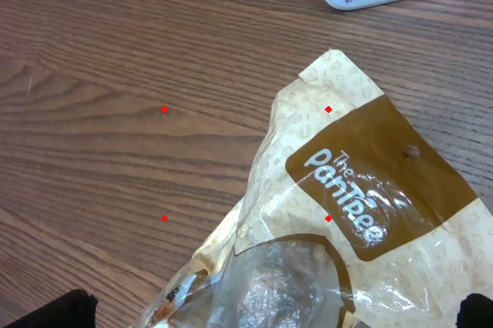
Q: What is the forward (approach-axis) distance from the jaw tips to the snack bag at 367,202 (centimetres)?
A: about 7.8 centimetres
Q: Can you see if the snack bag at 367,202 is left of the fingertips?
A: no
